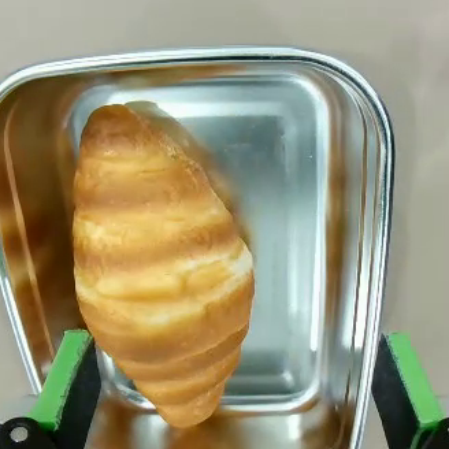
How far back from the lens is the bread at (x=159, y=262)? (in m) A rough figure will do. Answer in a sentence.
The range from the camera to the bread at (x=159, y=262) is 0.17 m.

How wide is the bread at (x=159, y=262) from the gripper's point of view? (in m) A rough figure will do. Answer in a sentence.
The span of the bread at (x=159, y=262) from edge to edge is 0.07 m.

